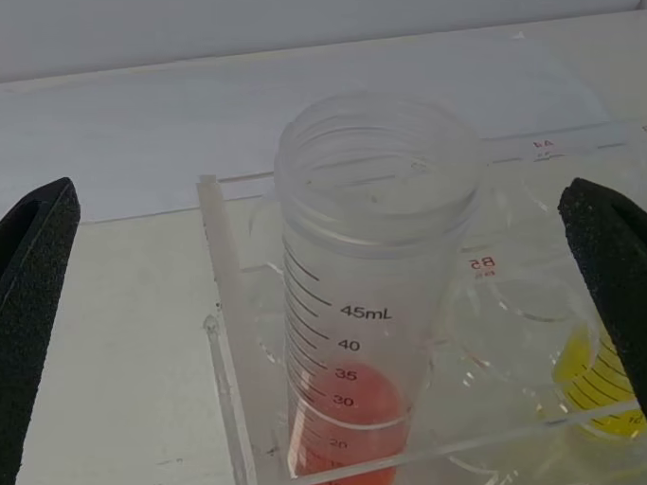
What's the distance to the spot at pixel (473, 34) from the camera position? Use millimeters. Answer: about 357 millimeters
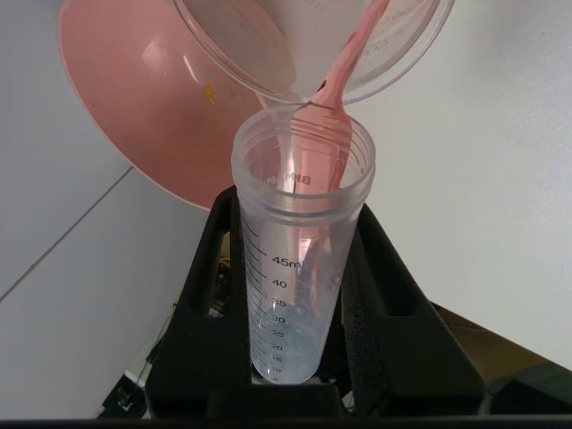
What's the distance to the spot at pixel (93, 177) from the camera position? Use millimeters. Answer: about 376 millimeters
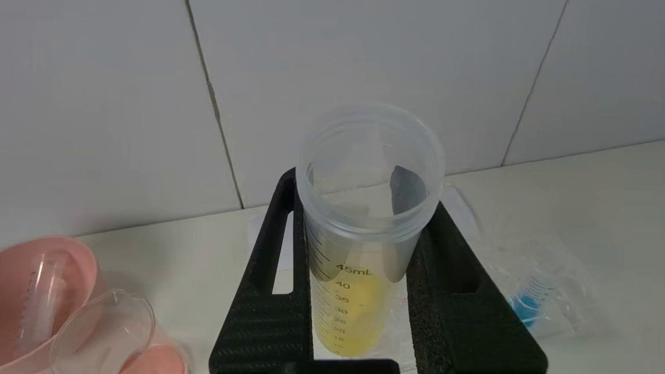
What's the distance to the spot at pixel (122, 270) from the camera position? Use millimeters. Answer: about 468 millimeters
